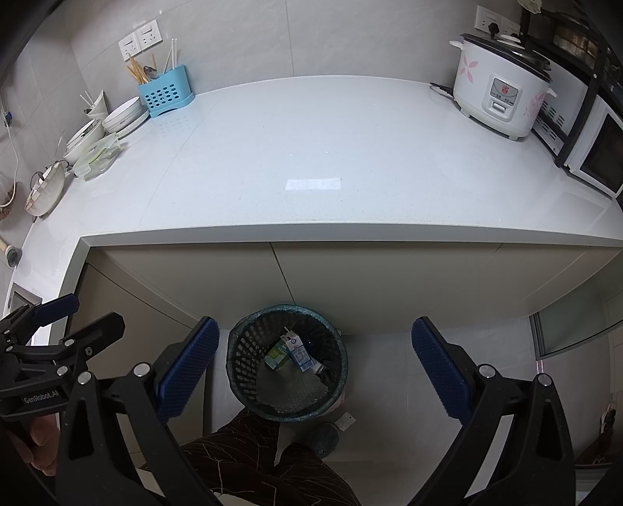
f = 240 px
Seen from the camera, which is farther off, the bin at (x=241, y=362) or the white countertop at (x=311, y=155)? Reply in plain English. Looks like the bin.
Estimate how far from the lens the point at (x=191, y=150) is. (in mm) No need to be exact. Reply in plain English. Roughly 385 millimeters from the viewpoint.
I want to know how far the blue utensil holder at (x=167, y=95) is from the camera. (in mm) No need to be exact. Reply in plain English. Looks like 492 millimeters.
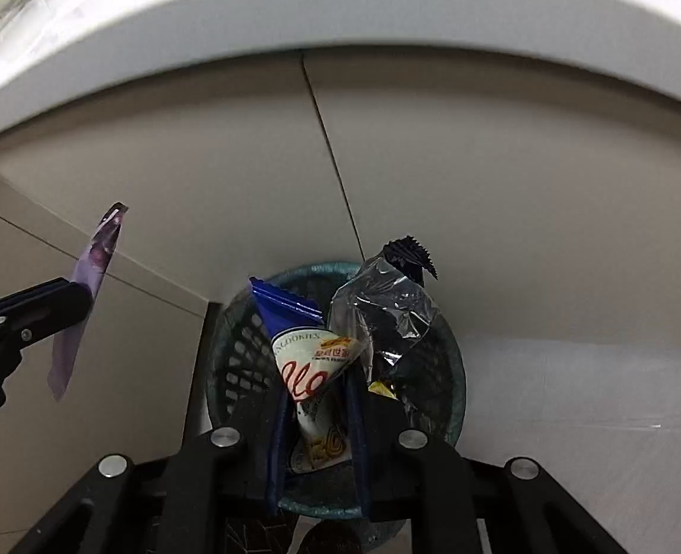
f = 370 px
Seen from the camera, which is farther off, the purple wrapper at (x=67, y=355) or the trash basket at (x=450, y=367)? Reply in plain English. Looks like the trash basket.
Estimate how far from the lens the point at (x=585, y=258) is. (in mm) No need to be exact. Reply in plain English. Roughly 291 millimeters from the viewpoint.
I want to know how far the point at (x=85, y=157) is from the camera. (in mm) No need to be exact. Reply in plain English. Looks like 258 millimeters.
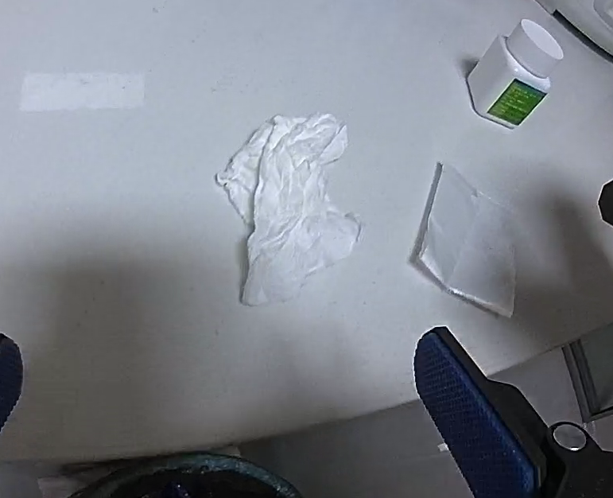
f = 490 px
Seen from the camera, which is farther off, the crumpled tissue at (x=295, y=205) or the white pill bottle at (x=514, y=74)? Reply in plain English. Looks like the white pill bottle.
Estimate how far from the lens the point at (x=478, y=75) is. (in mm) No need to be exact. Reply in plain English. Roughly 313 millimeters from the viewpoint.
I want to know how far the point at (x=545, y=162) is from the camera. (in mm) No need to be exact. Reply in plain English. Looks like 320 millimeters.
